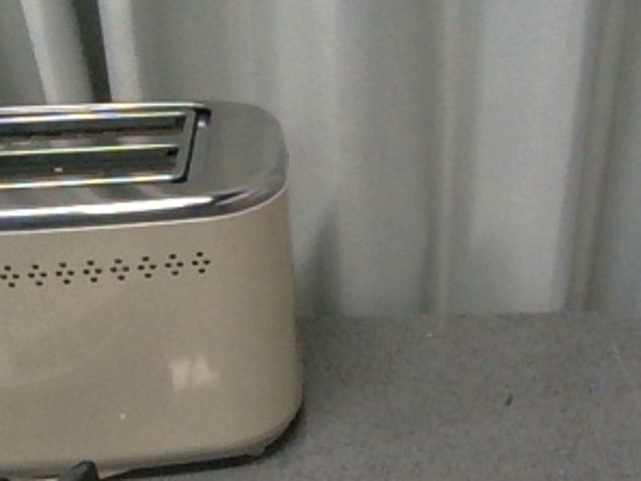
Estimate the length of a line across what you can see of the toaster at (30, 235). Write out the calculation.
Actual size ~ 22.2 cm
Edges: (24, 106), (43, 474)
Size in the image = sqrt((43 - 24)**2 + (474 - 106)**2) = 368 px
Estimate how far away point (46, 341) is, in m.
0.447
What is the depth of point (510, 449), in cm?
53.3
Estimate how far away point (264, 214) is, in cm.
44.3
